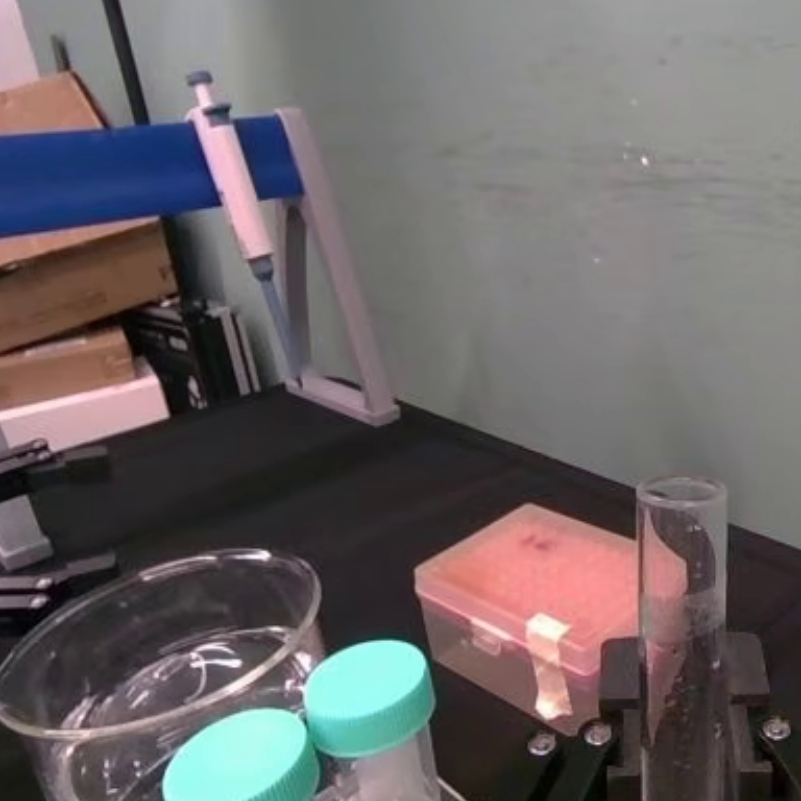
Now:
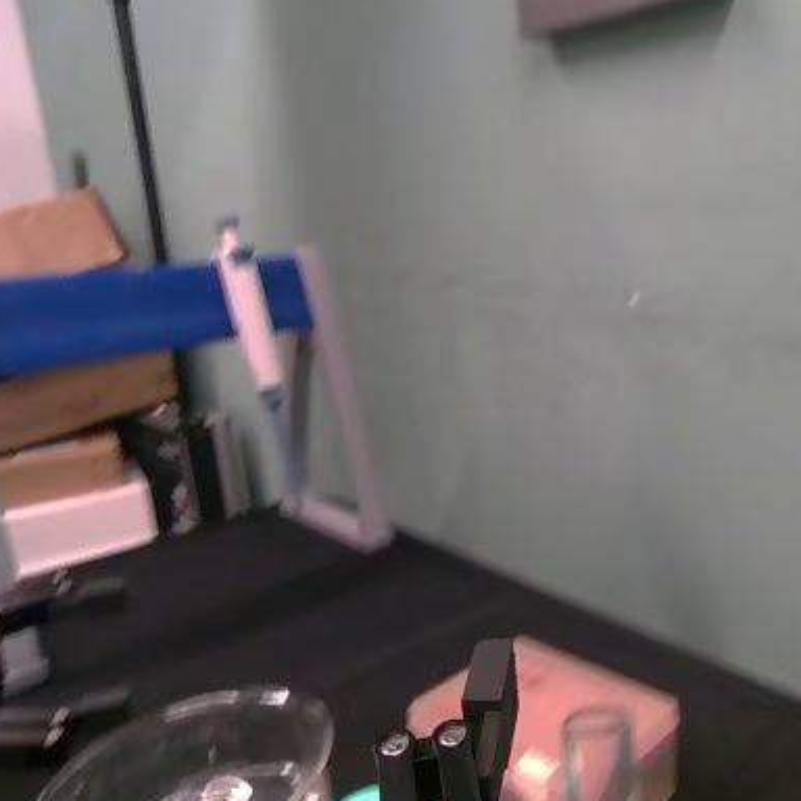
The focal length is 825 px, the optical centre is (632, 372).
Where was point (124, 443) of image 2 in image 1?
[132, 338]
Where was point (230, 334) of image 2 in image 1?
[217, 204]
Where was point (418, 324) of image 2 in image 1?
[418, 199]
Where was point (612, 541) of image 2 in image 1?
[626, 416]
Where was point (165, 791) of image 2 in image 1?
[152, 657]
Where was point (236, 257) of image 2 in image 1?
[211, 116]
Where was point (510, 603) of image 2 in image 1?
[521, 474]
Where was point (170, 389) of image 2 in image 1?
[172, 282]
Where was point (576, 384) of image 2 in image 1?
[585, 255]
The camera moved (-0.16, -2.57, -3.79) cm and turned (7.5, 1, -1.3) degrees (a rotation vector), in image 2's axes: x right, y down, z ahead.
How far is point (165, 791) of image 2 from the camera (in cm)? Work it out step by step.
Match in image 1: (152, 657)
Lens distortion: small
Corrected for the turn = (152, 657) rotated by (-7.5, -1, 1.3) degrees = (97, 776)
Disparity in x = 97 - 165 = -68 px
Pixels from centre = 97 - 632 = -535 px
Depth = (focal length · move right - pixels from centre · move ahead) / disparity = (825 · (-0.16) - (-535) · (-3.79)) / (-68) = (-132 - 2027.65) / (-68) = -2159.65 / (-68) = 31.8 cm
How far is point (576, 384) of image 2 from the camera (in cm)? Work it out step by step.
Match in image 1: (585, 255)
Lens distortion: small
Corrected for the turn = (585, 255) rotated by (-7.5, -1, 1.3) degrees = (572, 363)
Disparity in y = 363 - 384 = -21 px
Pixels from centre = 363 - 372 = -9 px
Depth = (focal length · move down - pixels from centre · move ahead) / disparity = (825 · (-2.57) - (-9) · (-3.79)) / (-21) = (-2120.25 - 34.11) / (-21) = -2154.36 / (-21) = 102.6 cm
